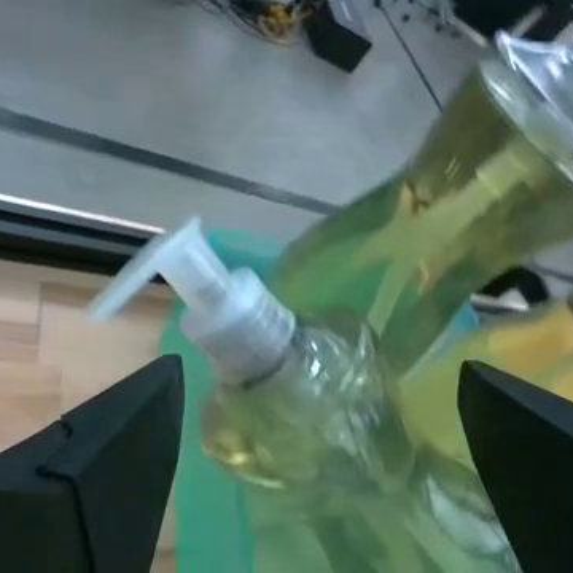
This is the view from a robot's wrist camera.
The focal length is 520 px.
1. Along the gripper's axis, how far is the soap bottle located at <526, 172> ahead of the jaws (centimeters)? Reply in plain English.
Projected onto the approach axis, the distance from the fingertips to the soap bottle located at <526, 172> comes to 5 centimeters.
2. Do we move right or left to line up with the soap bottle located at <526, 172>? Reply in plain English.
Measured against the claw, the soap bottle located at <526, 172> lies right.
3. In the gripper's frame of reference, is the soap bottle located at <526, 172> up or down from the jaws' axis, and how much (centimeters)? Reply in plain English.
In the end effector's frame, the vertical correction needed to align with the soap bottle located at <526, 172> is 4 centimeters up.
